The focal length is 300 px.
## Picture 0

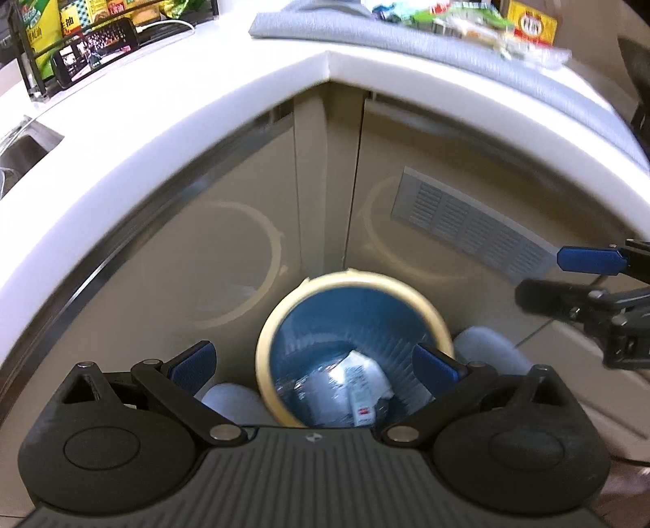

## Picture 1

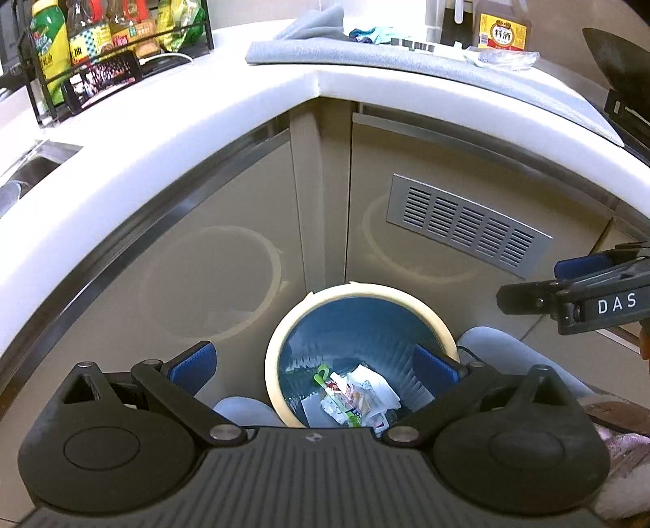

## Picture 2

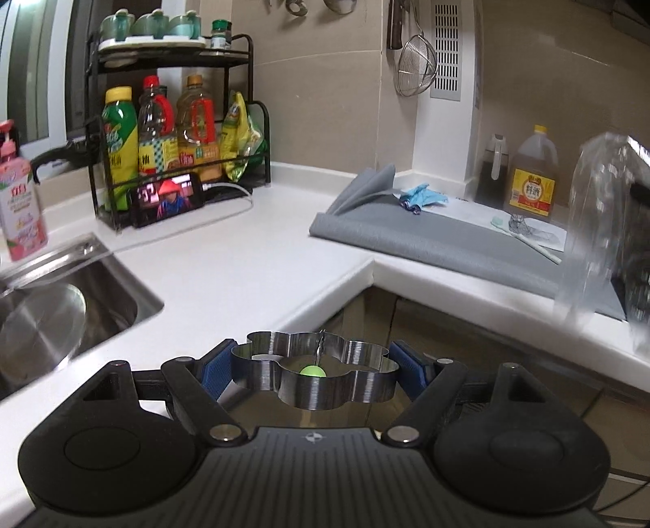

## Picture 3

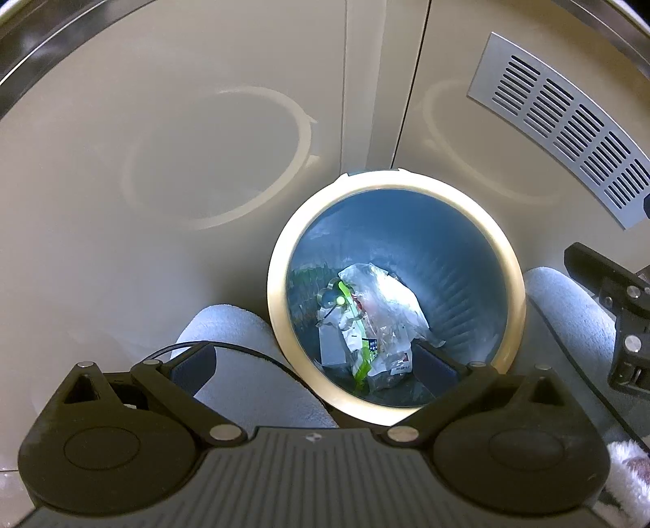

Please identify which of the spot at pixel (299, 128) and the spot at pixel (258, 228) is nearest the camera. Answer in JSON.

{"result": "spot at pixel (299, 128)"}

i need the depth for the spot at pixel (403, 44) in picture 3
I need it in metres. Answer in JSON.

{"result_m": 0.24}

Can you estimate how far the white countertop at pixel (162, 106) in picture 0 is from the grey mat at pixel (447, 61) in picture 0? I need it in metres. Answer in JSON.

{"result_m": 0.26}

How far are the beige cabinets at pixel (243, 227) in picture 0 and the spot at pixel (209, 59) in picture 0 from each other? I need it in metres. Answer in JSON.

{"result_m": 0.19}

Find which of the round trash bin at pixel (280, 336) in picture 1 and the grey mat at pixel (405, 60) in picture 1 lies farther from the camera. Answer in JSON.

{"result": "round trash bin"}

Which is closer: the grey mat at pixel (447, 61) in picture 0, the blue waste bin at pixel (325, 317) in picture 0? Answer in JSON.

{"result": "grey mat"}

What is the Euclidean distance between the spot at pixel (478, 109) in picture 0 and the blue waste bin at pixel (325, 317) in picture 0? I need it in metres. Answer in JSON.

{"result_m": 0.44}

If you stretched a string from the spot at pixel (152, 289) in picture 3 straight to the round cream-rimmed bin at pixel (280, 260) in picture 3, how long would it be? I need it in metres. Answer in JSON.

{"result_m": 0.13}

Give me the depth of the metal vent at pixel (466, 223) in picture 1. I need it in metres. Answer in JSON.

{"result_m": 0.36}

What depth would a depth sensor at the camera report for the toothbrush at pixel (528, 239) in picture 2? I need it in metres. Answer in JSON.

{"result_m": 0.48}

